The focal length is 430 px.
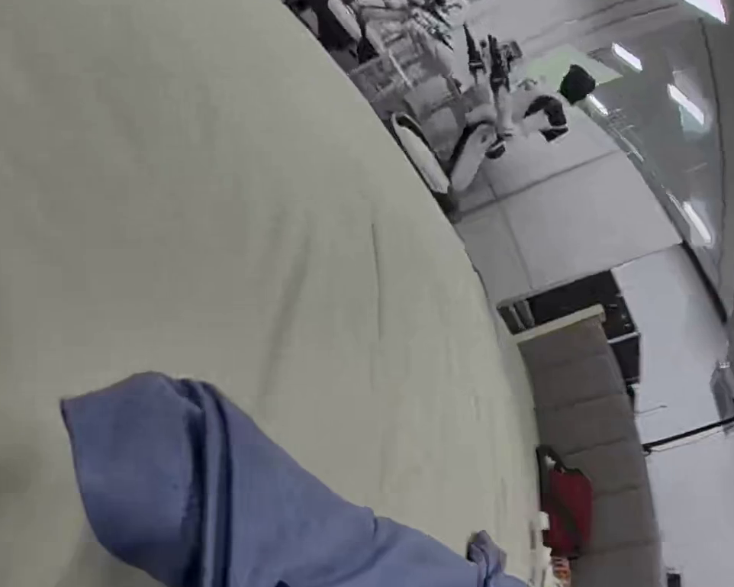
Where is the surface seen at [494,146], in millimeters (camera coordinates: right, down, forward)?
(842, -945, 2711)

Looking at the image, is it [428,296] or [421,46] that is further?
[421,46]

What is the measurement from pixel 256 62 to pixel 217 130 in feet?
0.78

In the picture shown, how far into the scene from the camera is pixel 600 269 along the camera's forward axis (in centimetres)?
289.9

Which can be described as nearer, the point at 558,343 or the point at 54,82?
the point at 54,82

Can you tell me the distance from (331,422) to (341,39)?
12.385 feet

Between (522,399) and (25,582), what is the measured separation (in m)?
1.33

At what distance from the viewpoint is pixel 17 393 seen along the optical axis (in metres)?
0.12

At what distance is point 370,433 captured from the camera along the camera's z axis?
34.2cm

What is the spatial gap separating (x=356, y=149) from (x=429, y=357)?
353mm

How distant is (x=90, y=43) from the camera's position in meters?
0.25

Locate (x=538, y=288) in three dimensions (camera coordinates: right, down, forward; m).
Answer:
(1.249, -0.080, 3.095)

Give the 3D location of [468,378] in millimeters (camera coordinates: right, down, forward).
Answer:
(176, 135, 727)

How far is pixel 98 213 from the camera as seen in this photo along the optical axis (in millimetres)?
190

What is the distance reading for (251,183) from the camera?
0.34 m

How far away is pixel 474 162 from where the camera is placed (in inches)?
109.39

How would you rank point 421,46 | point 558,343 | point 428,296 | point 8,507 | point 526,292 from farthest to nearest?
point 421,46 > point 526,292 > point 558,343 > point 428,296 > point 8,507

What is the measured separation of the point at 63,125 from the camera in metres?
0.19

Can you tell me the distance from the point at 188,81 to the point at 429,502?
0.45m

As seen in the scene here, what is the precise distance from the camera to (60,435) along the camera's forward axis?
126 millimetres

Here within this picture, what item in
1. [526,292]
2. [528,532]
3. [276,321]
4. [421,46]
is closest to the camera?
[276,321]

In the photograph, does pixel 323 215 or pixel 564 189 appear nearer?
pixel 323 215

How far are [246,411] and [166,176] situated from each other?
15.5 centimetres
